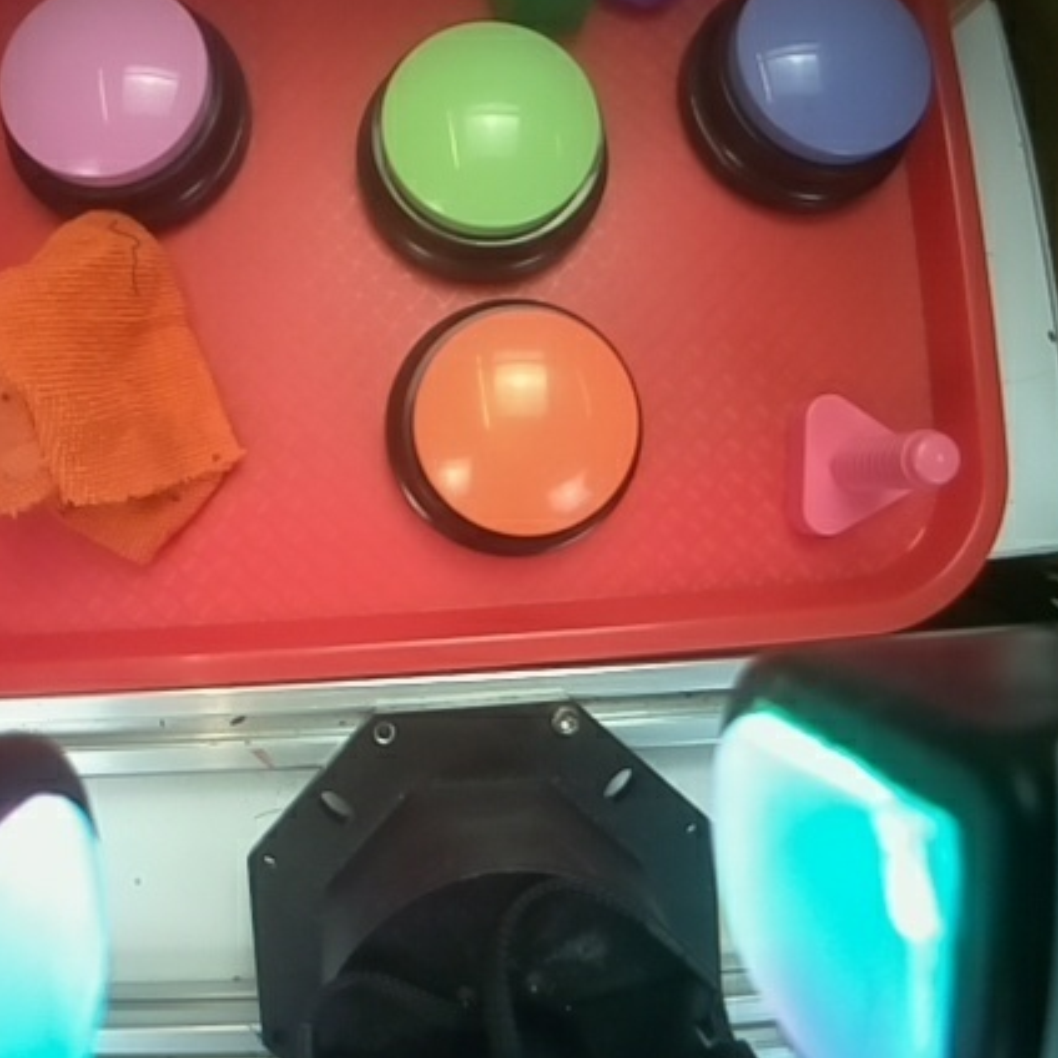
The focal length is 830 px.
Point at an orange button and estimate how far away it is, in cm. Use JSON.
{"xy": [520, 417], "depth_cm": 25.9}
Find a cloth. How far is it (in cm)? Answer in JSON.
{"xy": [73, 393], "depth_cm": 23.1}
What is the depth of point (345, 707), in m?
0.28
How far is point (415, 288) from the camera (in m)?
0.29
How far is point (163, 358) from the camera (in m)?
0.26
